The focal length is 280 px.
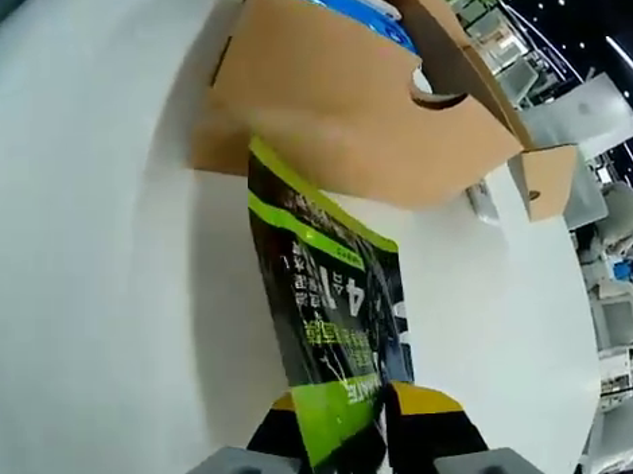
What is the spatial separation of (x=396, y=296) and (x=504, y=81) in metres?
2.601

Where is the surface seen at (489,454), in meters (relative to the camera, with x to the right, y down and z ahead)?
(0.043, 0.056, 0.047)

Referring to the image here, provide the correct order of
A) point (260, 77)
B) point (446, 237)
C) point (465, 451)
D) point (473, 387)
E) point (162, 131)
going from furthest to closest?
point (446, 237)
point (473, 387)
point (162, 131)
point (260, 77)
point (465, 451)

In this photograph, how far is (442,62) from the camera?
189 millimetres

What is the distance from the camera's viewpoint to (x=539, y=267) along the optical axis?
0.337 metres

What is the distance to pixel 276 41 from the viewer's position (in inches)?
3.04

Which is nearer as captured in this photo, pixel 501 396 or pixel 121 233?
pixel 121 233

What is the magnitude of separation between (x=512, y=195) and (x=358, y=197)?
1.119ft

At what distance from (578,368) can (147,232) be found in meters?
0.684

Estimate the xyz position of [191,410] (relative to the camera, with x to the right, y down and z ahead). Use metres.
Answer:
(-0.051, 0.066, 0.089)

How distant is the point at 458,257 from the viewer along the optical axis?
218 mm

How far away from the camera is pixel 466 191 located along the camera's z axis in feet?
0.907

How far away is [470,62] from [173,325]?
0.829 feet

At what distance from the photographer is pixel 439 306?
0.605 feet

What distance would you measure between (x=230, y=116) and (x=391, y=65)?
0.216 ft

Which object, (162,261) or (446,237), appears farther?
(446,237)

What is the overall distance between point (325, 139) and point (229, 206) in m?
0.055

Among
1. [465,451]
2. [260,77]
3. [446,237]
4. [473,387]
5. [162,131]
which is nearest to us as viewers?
[465,451]

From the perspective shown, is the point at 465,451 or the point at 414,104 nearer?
the point at 465,451

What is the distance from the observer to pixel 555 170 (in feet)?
0.474

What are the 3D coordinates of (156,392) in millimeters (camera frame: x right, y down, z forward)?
(-63, 57, 85)

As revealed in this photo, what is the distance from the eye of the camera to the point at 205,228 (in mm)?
122

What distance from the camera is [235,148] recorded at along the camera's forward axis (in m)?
0.126
